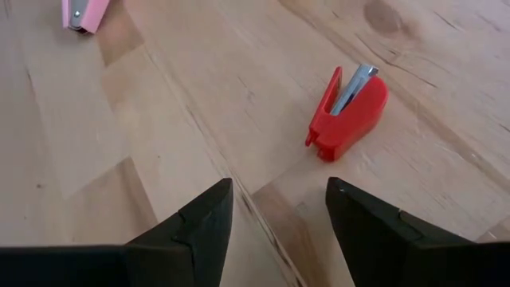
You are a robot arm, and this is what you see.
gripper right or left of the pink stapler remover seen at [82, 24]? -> Right
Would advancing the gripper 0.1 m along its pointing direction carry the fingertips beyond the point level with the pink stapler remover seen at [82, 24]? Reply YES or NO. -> YES
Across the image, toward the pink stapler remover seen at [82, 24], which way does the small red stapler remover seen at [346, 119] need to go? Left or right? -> Left
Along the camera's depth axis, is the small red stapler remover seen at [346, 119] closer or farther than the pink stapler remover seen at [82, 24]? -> Closer
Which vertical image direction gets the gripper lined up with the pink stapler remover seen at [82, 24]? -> Up
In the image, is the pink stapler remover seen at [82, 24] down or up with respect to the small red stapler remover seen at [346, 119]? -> Up
